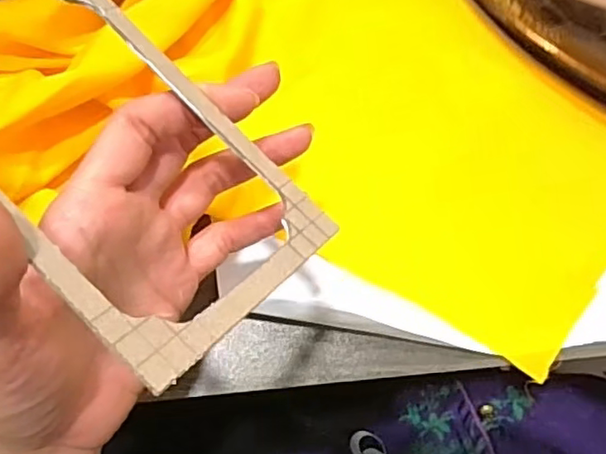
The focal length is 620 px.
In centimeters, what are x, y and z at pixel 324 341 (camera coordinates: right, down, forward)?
(1.1, 6.3, 33.6)

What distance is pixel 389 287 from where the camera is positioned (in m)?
0.353

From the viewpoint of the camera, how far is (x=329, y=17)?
1.242ft

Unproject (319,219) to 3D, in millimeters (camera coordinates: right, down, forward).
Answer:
(5, -2, 219)

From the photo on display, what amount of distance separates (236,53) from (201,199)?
0.130 m

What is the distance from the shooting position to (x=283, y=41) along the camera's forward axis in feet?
1.216

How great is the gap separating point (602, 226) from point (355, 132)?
144 mm

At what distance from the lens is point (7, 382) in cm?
17.9

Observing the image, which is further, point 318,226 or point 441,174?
point 441,174

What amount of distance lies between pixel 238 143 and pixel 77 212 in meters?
0.061

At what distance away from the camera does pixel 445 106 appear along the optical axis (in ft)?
1.222

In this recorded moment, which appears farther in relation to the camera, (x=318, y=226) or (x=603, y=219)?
(x=603, y=219)

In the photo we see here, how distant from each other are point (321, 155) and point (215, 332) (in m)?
0.209

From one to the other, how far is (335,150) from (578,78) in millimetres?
134

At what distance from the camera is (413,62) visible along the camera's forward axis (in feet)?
1.233

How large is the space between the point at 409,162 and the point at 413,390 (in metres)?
0.141

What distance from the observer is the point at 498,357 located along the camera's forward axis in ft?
1.096

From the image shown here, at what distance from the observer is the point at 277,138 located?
0.855ft

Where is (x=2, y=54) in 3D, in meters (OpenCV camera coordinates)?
(-0.159, -0.089, 0.324)

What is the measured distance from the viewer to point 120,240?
224 millimetres
